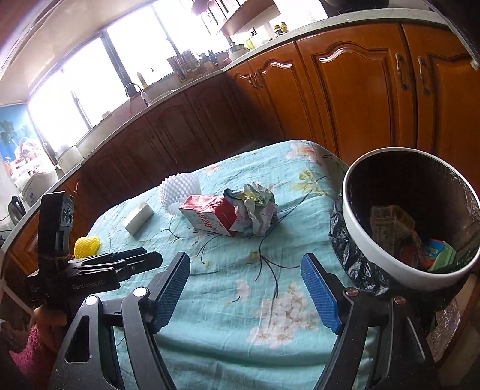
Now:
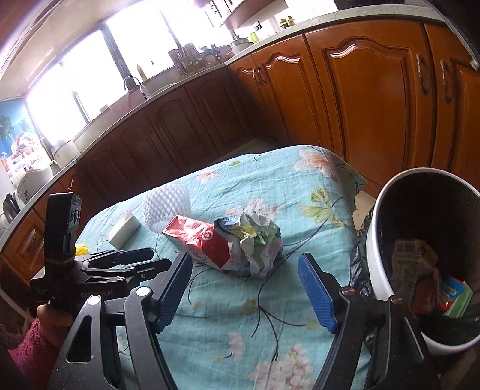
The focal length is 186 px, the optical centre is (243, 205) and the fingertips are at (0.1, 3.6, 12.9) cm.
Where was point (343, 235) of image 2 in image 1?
[324, 200]
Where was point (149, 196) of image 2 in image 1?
[165, 182]
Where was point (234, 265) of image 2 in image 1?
[240, 224]
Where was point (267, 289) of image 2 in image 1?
[266, 242]
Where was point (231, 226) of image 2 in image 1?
[237, 193]
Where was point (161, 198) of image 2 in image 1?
[176, 183]
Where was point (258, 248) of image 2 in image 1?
[258, 209]
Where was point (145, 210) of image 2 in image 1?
[161, 194]
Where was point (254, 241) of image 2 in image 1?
[254, 203]
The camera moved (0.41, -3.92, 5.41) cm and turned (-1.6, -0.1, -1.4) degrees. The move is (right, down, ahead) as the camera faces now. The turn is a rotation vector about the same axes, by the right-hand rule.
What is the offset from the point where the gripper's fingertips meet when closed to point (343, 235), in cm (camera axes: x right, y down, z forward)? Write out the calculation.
Match in image 1: (324, 200)
Lens distortion: too large to triangulate
Estimated depth ≈ 16.2 cm
Right of the camera ≈ 9.8 cm
Down from the camera ≈ 2.9 cm
Offset = (right, down, depth) − fingertips = (9.8, 2.9, 16.2) − (0.1, 3.6, 12.9) = (9.7, -0.7, 3.3) cm
Between the fingers? no
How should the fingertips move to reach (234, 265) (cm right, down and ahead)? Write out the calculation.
Match in image 1: (240, 224)
Lens distortion: small
Corrected for the turn = (240, 224) rotated by (1.6, 0.1, 1.4) degrees = (240, 219)
Disparity in y = 219 − 265 = -46 px
Pixels from centre = 219 − 205 = 14 px
Depth = (focal length × move down − pixels from centre × move ahead) / disparity = (186 × (-3.92) − 14 × 5.41) / (-46) = (-729.12 − 75.74) / (-46) = -804.86 / (-46) = 17.5 cm
Right of the camera ≈ -0.9 cm
Down from the camera ≈ 5.8 cm
Offset = (right, down, depth) − fingertips = (-0.9, 5.8, 17.5) − (0.1, 3.6, 12.9) = (-1.0, 2.2, 4.6) cm
Between the fingers? no
